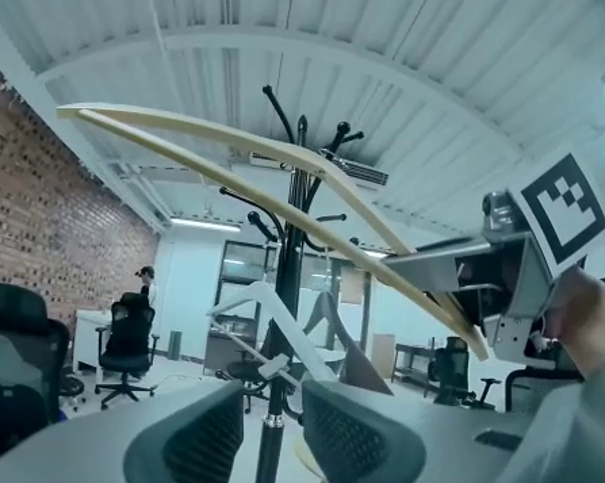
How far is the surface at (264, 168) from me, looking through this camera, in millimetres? 2545 mm
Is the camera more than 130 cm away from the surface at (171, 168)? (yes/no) yes
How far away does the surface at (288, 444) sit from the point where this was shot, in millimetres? 1641 mm
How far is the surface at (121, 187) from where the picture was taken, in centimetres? 273.6 cm
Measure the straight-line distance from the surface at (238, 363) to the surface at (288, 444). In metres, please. 1.479 m
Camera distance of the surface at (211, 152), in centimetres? 273.5 cm
